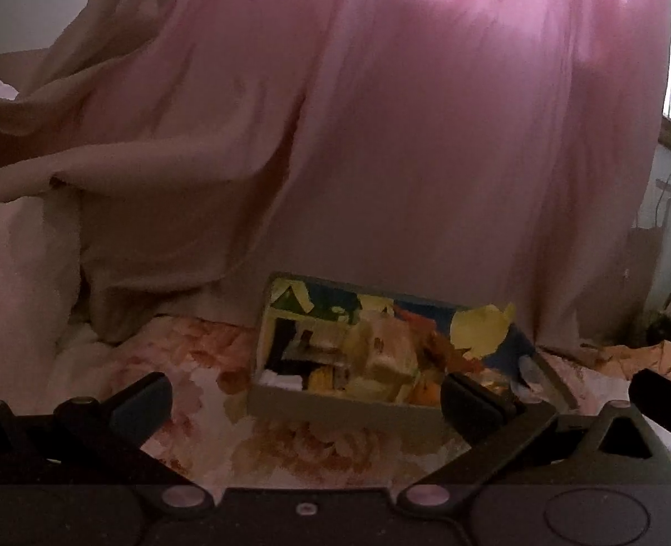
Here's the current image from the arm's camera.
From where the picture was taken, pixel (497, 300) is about 28 in away.
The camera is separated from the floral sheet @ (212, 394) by 14 in.
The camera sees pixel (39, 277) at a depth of 11 in.
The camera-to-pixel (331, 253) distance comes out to 24 in.
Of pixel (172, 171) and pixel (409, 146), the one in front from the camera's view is pixel (172, 171).
